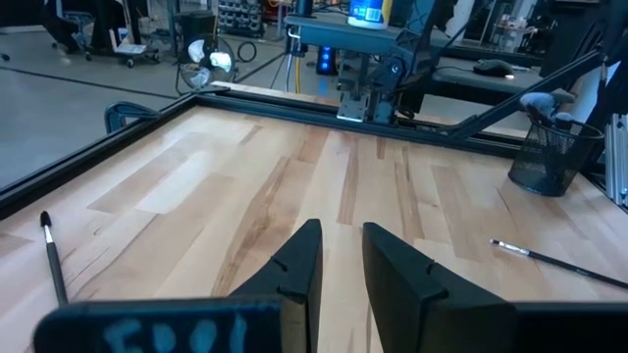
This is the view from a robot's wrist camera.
1. Does the camera see the spot at (x=11, y=166) at a greater distance than the spot at (x=60, y=269)?
[A] Yes
[B] No
A
2. How far from the spot at (x=11, y=166) is the spot at (x=607, y=47)?
[A] 31.6 cm
[B] 249.7 cm
[C] 62.9 cm
[D] 125.3 cm
B
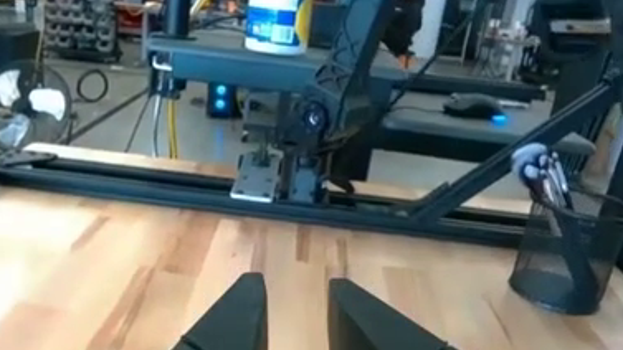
3. Does the camera see the spot at (x=587, y=329) at a greater distance than the spot at (x=124, y=217)?
[A] Yes
[B] No
B
4. How far from the spot at (x=587, y=329) is the spot at (x=331, y=131)?
[A] 18.4 cm
[B] 11.2 cm
[C] 30.2 cm
[D] 6.8 cm
C
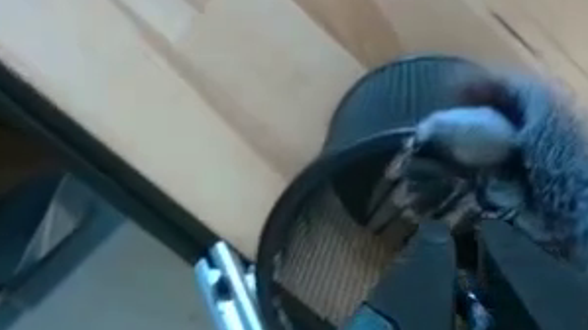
5. Does the camera see the spot at (x=569, y=211) at a greater distance than the spot at (x=32, y=272)?
[A] Yes
[B] No
B
6. How far from the spot at (x=274, y=40) is the spot at (x=569, y=211)?
[A] 8.1 cm
[B] 15.0 cm
B
